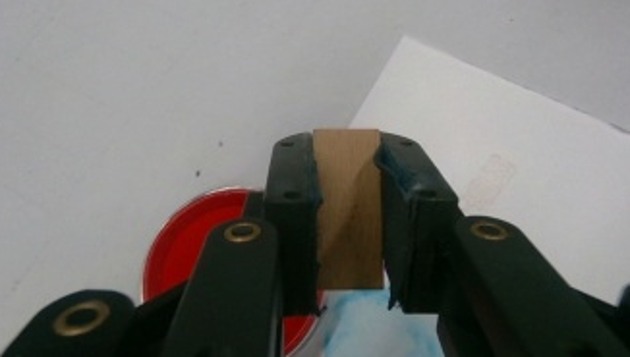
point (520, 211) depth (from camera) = 0.182 metres.
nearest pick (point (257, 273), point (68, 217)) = Point (257, 273).
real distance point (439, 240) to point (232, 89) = 0.159 metres.
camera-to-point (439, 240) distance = 0.083 metres.
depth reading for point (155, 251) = 0.176 metres.
